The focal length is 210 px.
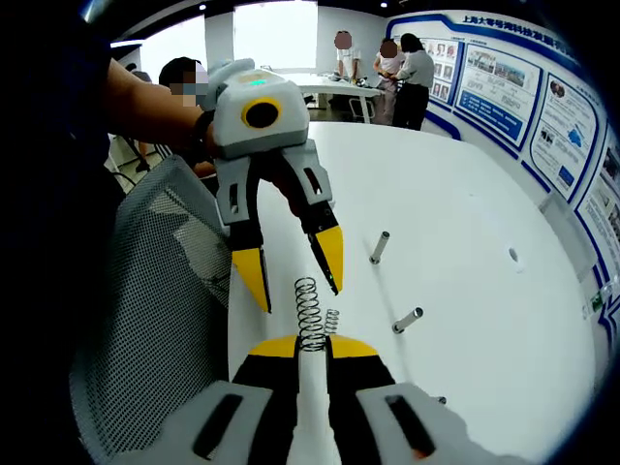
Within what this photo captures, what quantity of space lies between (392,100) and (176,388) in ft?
8.710

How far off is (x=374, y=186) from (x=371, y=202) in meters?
0.061

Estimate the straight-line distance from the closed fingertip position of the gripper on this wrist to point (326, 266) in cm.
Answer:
4.8

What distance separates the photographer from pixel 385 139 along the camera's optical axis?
2.009ft

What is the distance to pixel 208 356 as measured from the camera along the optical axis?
21.1cm

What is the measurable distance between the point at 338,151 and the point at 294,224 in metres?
0.301

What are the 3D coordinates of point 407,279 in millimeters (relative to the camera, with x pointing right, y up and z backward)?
(138, -59, -276)

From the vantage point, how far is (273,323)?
0.232 meters

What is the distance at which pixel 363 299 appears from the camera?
10.05 inches

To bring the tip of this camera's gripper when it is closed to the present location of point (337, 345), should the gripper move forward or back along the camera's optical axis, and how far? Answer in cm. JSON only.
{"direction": "back", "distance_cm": 2.8}

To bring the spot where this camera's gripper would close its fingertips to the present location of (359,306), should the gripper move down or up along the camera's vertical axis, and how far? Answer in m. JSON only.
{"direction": "down", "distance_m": 0.024}

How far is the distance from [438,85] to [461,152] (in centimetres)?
252.8

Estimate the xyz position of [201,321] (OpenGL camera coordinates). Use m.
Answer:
(-0.151, -0.110, -0.232)

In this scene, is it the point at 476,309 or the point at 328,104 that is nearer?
the point at 476,309

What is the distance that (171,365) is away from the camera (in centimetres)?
15.9

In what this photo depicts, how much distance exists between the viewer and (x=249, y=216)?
0.470ft

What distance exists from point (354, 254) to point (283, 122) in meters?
0.217

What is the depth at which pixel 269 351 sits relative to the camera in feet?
0.266

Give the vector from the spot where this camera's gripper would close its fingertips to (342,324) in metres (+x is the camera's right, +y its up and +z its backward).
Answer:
(0.031, -0.041, -0.108)

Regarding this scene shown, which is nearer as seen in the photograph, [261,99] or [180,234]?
[261,99]

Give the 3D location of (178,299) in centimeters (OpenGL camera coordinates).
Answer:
(-17.1, -7.6, -21.1)

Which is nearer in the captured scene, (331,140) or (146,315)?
(146,315)

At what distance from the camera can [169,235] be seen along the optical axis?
22.1 cm

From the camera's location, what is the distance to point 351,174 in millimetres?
444

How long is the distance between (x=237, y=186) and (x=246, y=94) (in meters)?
0.071

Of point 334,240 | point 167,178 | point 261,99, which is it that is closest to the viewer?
point 261,99

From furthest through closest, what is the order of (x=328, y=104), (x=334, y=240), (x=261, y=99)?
(x=328, y=104), (x=334, y=240), (x=261, y=99)
